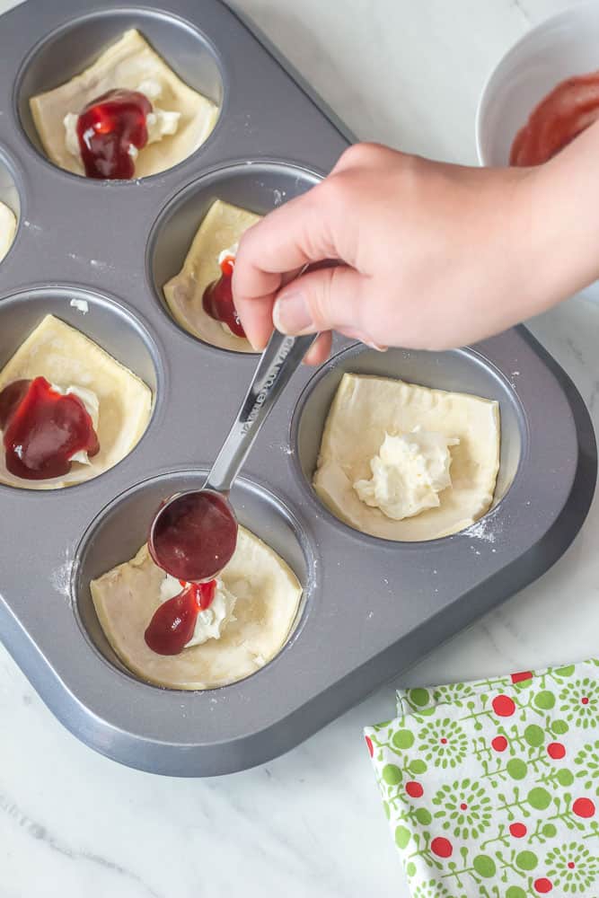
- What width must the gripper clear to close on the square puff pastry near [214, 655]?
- About 6.7 cm across.
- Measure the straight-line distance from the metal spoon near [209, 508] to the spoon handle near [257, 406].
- Estimated: 4.2 cm.
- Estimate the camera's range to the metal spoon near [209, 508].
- That's 50.8 cm.
